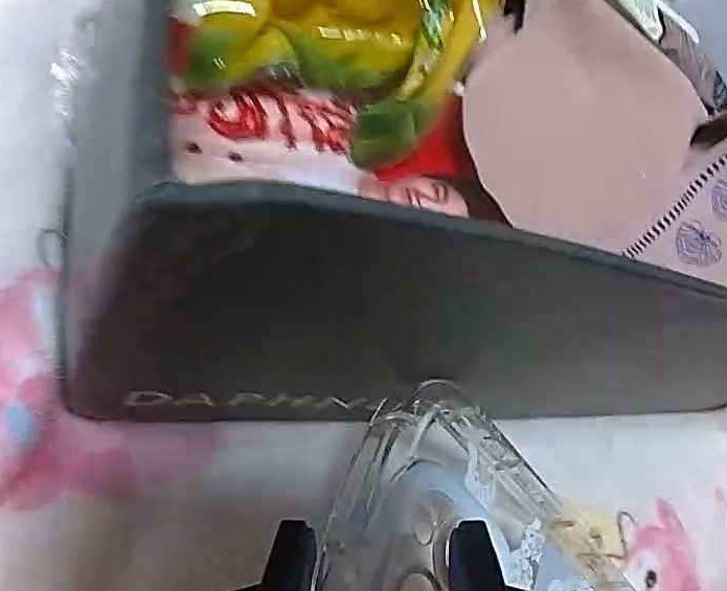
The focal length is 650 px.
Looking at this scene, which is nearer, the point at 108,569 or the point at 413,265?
the point at 413,265

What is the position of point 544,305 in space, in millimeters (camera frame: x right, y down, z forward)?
(32, 1, 112)

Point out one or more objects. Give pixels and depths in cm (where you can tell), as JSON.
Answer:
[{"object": "dark box", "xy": [432, 323], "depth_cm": 11.5}, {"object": "clear phone case", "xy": [411, 491]}]

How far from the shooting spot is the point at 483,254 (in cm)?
9.0

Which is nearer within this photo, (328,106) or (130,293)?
(130,293)

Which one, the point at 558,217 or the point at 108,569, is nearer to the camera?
the point at 108,569

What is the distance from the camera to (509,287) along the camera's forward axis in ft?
0.34

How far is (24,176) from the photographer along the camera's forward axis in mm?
153

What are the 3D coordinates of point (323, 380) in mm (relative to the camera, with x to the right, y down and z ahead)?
(-9, 18, 137)

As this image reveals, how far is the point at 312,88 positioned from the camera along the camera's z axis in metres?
0.17

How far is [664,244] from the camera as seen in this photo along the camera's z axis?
0.641ft

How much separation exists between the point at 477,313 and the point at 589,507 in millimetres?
129

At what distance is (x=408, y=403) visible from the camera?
0.15 metres

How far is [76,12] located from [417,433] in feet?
0.54

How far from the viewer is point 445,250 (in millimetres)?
88

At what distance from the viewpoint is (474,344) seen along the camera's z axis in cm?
12.8

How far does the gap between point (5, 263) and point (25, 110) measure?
47mm
